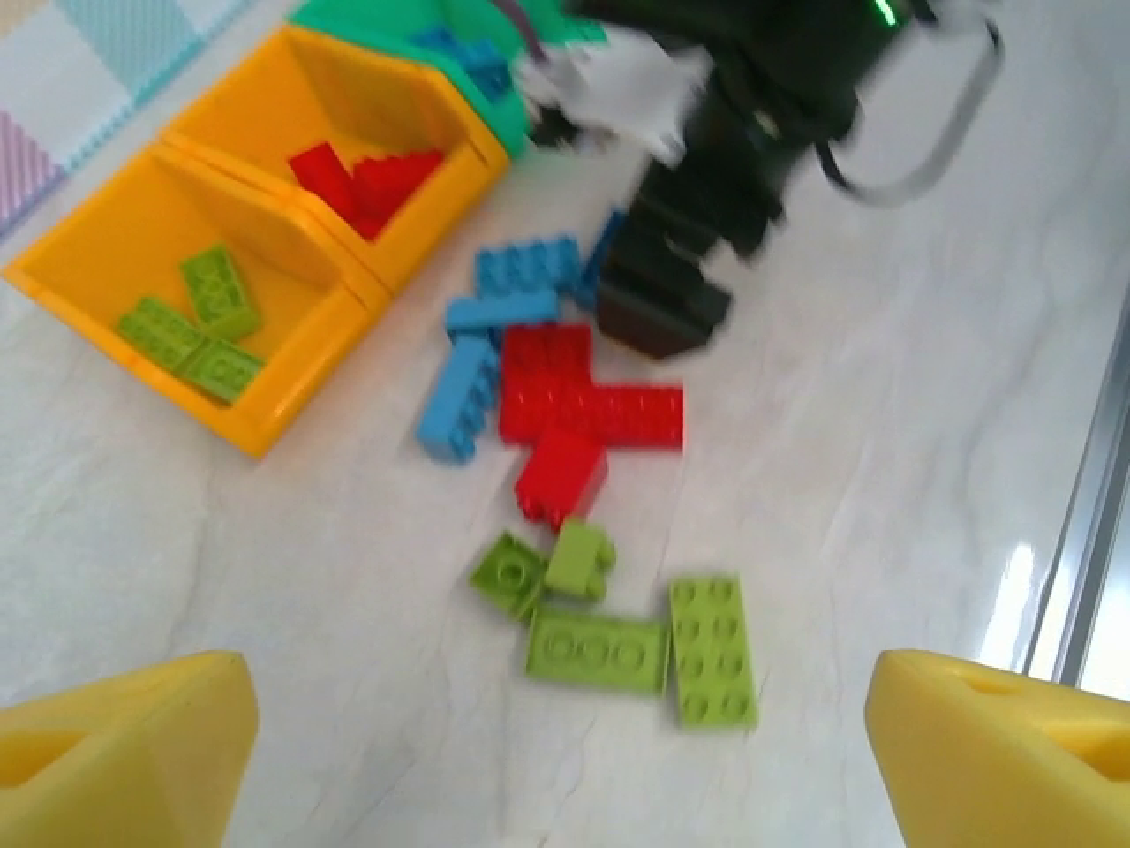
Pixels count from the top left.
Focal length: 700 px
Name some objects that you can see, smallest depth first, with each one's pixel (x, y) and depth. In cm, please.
1. green toy brick: [714, 666], 29.5 cm
2. green toy brick: [580, 564], 31.1 cm
3. green toy brick: [565, 647], 31.8 cm
4. green toy brick: [511, 575], 32.6 cm
5. red toy brick: [562, 477], 33.2 cm
6. red toy brick: [625, 414], 35.6 cm
7. blue toy brick: [467, 387], 36.2 cm
8. blue toy brick: [488, 318], 38.1 cm
9. blue toy brick: [553, 264], 40.7 cm
10. green toy brick: [223, 370], 41.7 cm
11. orange plastic bin: [128, 242], 42.7 cm
12. green toy brick: [221, 302], 42.9 cm
13. red toy brick: [384, 184], 43.2 cm
14. green toy brick: [159, 333], 43.6 cm
15. red toy brick: [318, 170], 45.7 cm
16. orange plastic bin: [301, 89], 47.7 cm
17. blue toy brick: [442, 39], 51.5 cm

